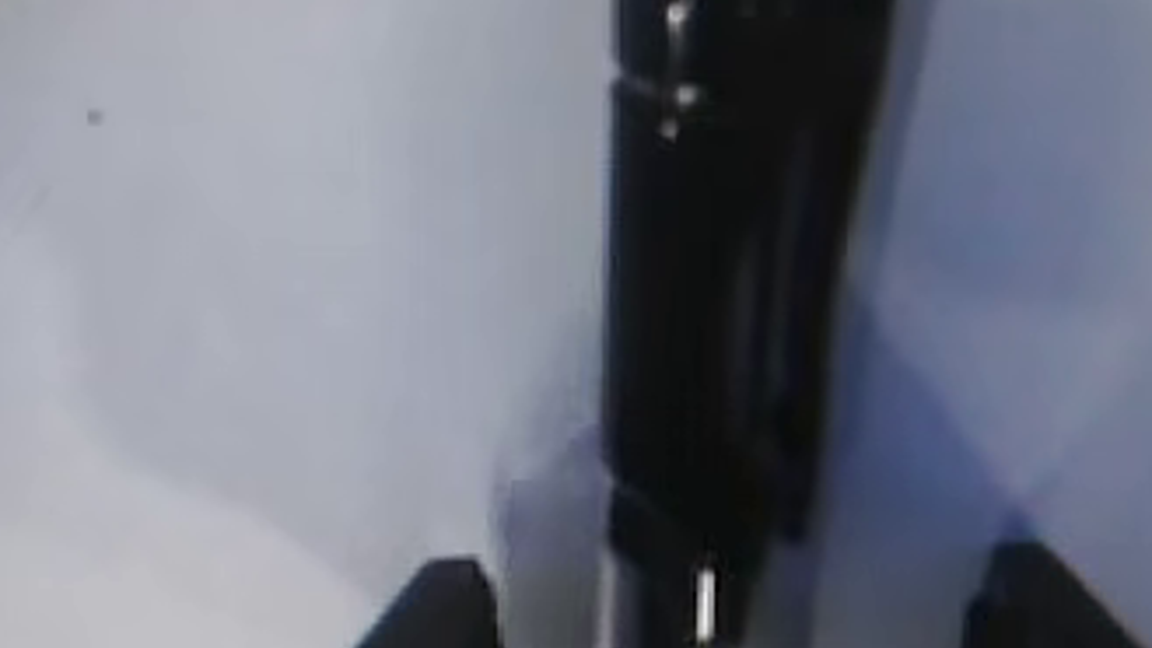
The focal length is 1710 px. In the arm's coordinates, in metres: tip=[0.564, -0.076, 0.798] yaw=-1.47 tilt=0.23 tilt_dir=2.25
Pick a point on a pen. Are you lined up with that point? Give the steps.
Pen: pixel (709, 523)
Going straight down, the gripper lands at: (726, 608)
Gap right in the picture: about 0.000 m
Gap up in the picture: about 0.014 m
Picture right, in the arm's axes = (cos(yaw), sin(yaw)) = (cos(-1.47), sin(-1.47)) = (0.101, -0.995)
Picture up, in the arm's axes = (-sin(yaw), cos(yaw)) = (0.995, 0.101)
Move = gap right * picture right + gap up * picture up = 0.000 * (0.101, -0.995) + 0.014 * (0.995, 0.101) = (0.014, 0.001) m
Target = tip + move = (0.564, -0.076) + (0.014, 0.001) = (0.578, -0.075) m
Length of the move = sqrt(0.014^2 + 0.001^2) = 0.014 m
Lined up (within 0.02 m)? 0.014 < 0.02, so yes
